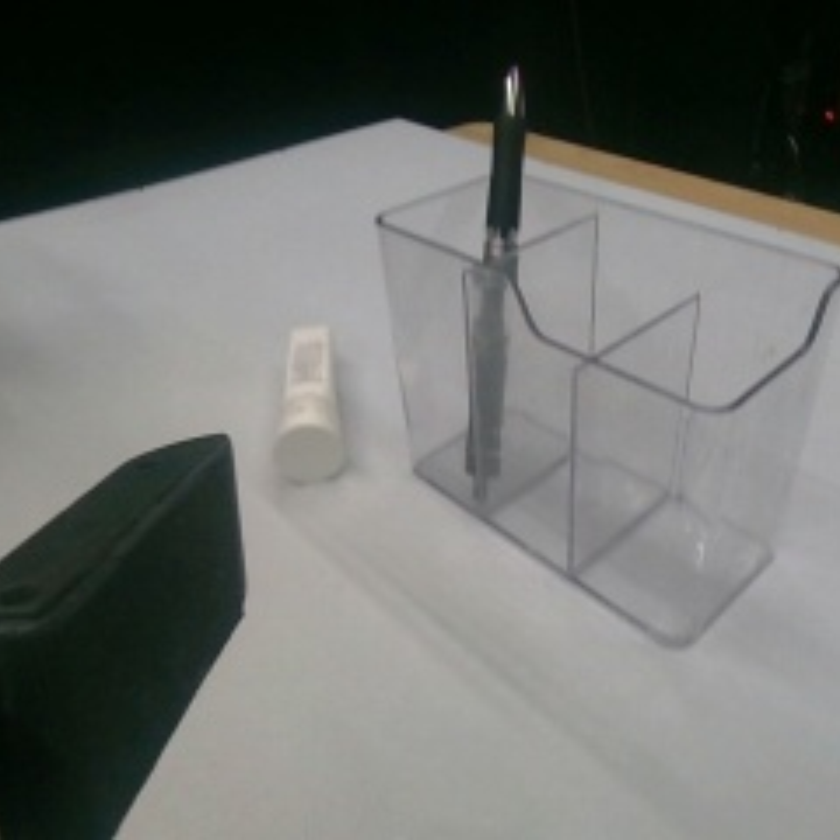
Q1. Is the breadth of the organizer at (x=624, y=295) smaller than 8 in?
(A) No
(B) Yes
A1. (B)

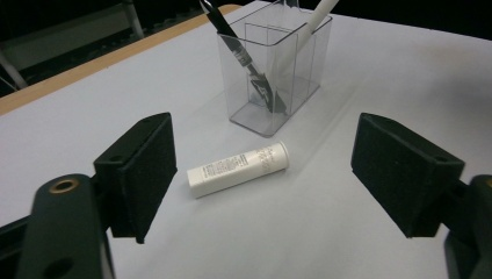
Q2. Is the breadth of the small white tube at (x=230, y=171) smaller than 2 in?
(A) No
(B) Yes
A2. (B)

